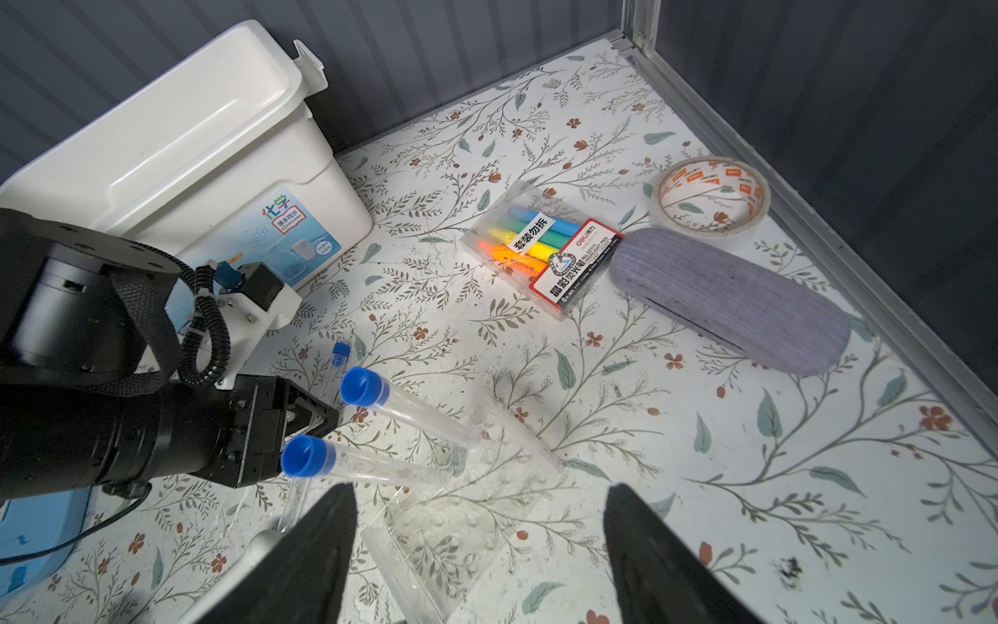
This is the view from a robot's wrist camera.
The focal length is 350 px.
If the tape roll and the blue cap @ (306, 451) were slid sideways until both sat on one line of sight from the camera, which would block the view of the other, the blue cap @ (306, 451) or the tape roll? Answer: the blue cap
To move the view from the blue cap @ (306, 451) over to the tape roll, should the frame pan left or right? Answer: right
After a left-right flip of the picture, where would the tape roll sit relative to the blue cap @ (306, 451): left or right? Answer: left
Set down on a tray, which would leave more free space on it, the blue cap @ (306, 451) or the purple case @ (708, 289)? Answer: the blue cap
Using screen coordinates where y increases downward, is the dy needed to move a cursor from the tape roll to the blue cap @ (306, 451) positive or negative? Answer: positive
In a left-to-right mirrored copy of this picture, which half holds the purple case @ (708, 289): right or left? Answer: left
